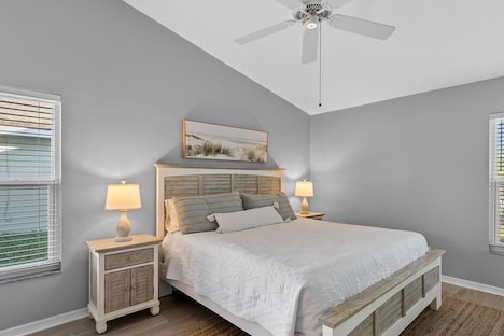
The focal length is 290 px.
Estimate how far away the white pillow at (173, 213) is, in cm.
314.6
